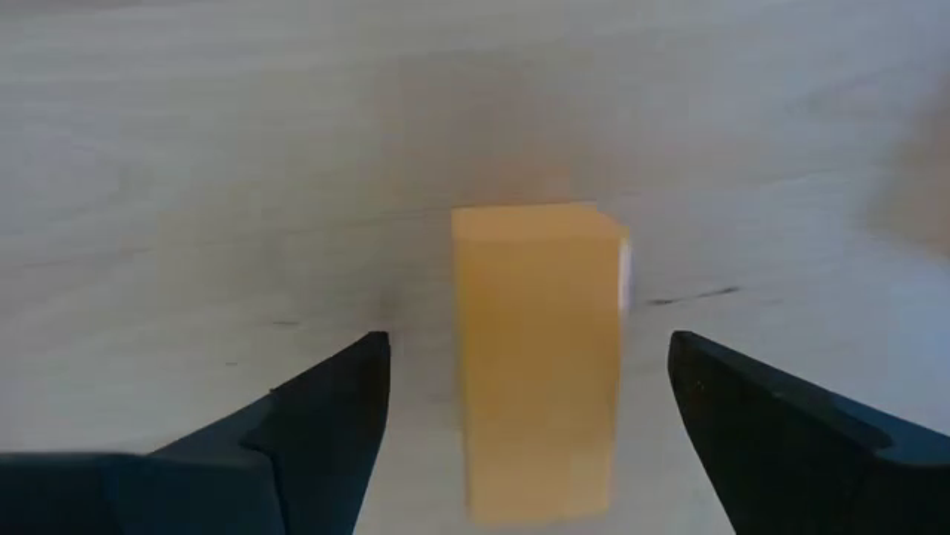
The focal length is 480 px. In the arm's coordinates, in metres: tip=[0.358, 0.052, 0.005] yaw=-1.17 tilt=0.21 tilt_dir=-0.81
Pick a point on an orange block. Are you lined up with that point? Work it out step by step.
Orange block: at (538, 357)
Where the gripper would land: (523, 356)
Offset right in the image ≈ -0.003 m
Offset up in the image ≈ 0.008 m
Image right, in the arm's axes = (cos(yaw), sin(yaw)) = (cos(-1.17), sin(-1.17)) = (0.390, -0.921)
Image up, in the arm's axes = (-sin(yaw), cos(yaw)) = (0.921, 0.390)
Move = offset right · image right + offset up · image up = -0.003 · (0.390, -0.921) + 0.008 · (0.921, 0.390) = (0.006, 0.006) m
Target = tip + move = (0.358, 0.052) + (0.006, 0.006) = (0.364, 0.058) m
Distance to move = √(0.006² + 0.006²) = 0.008 m
Lined up (within 0.02 m)? 0.008 < 0.02, so yes
